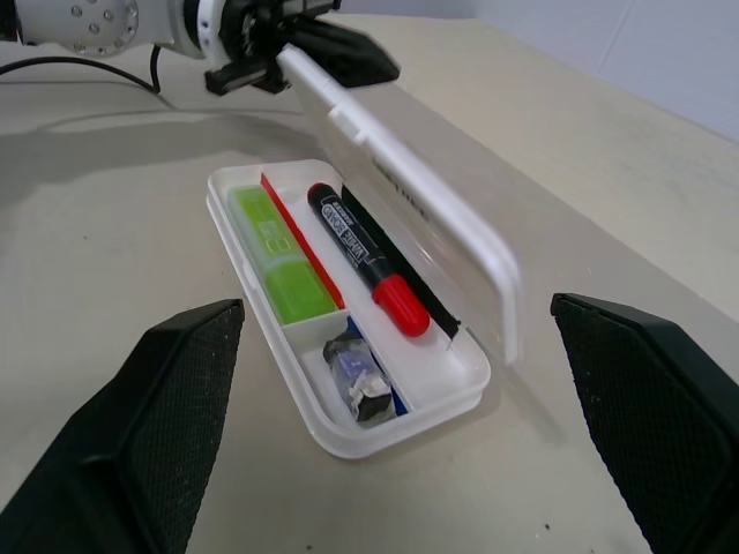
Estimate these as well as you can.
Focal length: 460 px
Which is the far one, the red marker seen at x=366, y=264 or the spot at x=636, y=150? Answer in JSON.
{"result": "spot at x=636, y=150"}
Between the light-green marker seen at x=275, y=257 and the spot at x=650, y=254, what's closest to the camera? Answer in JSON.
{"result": "light-green marker seen at x=275, y=257"}
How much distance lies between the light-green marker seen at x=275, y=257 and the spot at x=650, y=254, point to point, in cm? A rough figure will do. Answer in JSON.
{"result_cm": 30}
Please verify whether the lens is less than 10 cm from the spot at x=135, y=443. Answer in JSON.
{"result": true}
